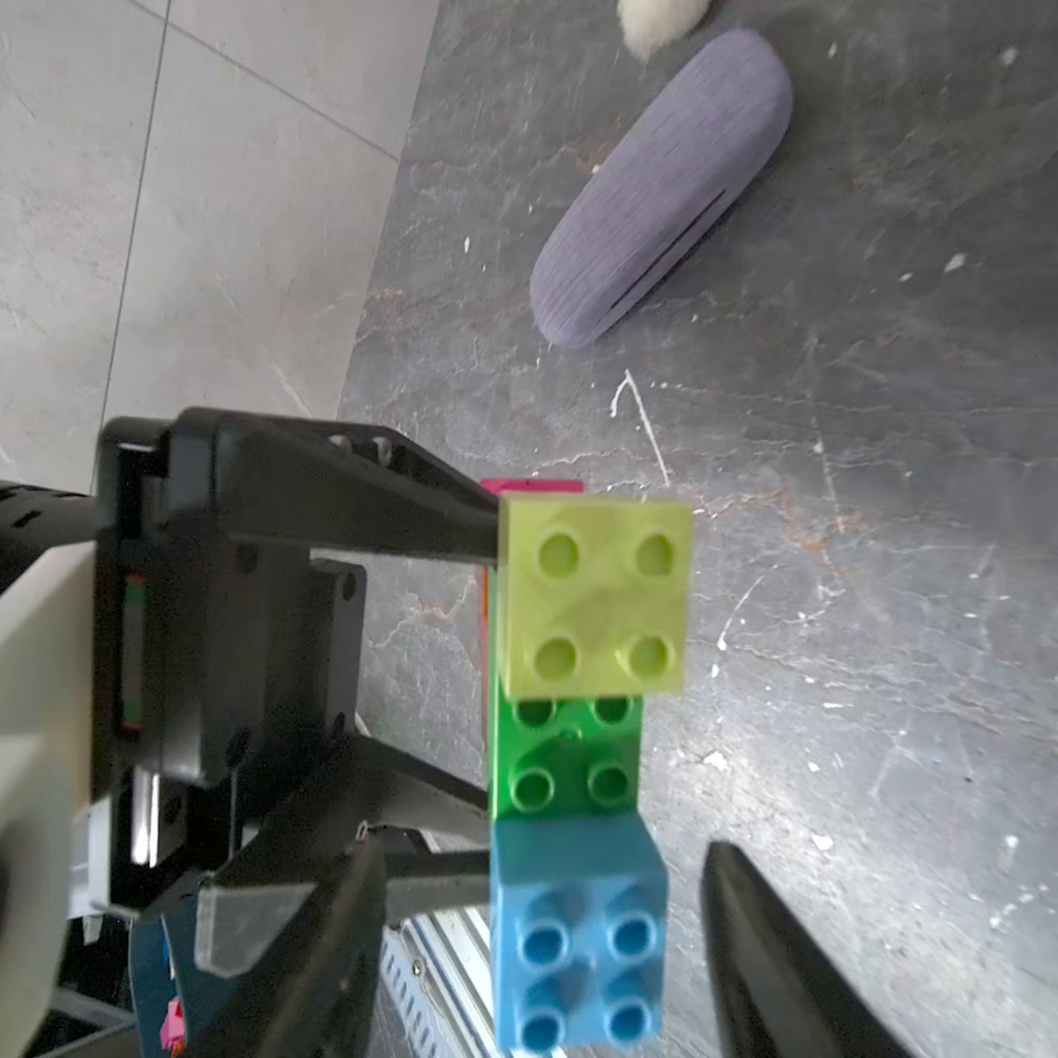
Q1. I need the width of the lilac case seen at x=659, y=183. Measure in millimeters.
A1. About 63 mm.

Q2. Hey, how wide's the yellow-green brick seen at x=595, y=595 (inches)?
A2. About 1.2 in.

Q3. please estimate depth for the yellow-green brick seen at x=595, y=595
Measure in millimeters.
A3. About 97 mm.

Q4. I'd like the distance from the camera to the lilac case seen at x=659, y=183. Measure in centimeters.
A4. About 27.9 cm.

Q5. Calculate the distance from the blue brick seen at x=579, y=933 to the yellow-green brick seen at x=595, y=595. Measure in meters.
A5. About 0.057 m.

